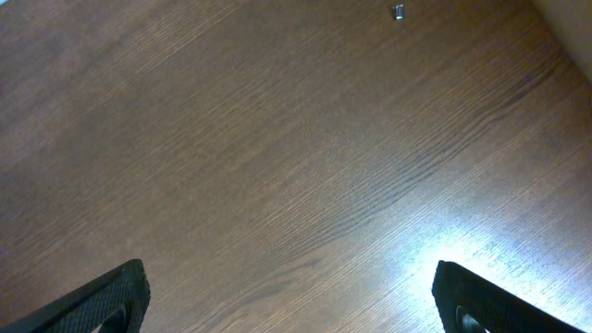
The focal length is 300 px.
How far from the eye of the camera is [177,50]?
0.322 meters

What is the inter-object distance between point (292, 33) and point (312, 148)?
5.01 inches

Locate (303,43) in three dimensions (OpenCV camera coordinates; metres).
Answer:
(0.011, -0.133, 0.327)

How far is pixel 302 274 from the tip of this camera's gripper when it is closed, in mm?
242

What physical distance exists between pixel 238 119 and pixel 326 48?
0.408ft

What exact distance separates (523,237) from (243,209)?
12.29 inches

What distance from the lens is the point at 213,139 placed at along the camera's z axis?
0.322 m

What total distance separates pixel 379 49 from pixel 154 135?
26.2 centimetres

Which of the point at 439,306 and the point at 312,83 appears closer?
the point at 439,306

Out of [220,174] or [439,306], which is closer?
[439,306]

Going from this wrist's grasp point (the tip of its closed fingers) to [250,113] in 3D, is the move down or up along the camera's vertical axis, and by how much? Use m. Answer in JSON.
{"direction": "up", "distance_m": 0.091}

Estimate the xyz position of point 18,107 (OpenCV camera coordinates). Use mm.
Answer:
(-290, -61, 315)

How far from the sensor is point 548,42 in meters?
0.338

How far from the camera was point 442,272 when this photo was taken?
9.1cm

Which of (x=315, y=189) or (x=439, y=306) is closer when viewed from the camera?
(x=439, y=306)

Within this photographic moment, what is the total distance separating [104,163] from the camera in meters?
0.317

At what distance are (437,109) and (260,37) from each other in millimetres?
211

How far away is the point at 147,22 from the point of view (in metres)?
0.321

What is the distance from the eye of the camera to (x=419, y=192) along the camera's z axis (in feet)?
1.079

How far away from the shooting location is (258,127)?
324 millimetres

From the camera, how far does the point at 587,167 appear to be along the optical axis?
0.337 meters

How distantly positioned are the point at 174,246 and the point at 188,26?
9.34 inches

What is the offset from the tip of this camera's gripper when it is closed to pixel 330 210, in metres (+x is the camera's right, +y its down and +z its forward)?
(0.041, 0.014, 0.230)

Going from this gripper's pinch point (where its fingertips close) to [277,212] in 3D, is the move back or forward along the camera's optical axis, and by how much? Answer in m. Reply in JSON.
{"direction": "forward", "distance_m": 0.228}

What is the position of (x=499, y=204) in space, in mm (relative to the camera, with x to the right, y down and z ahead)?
(231, 44, 332)
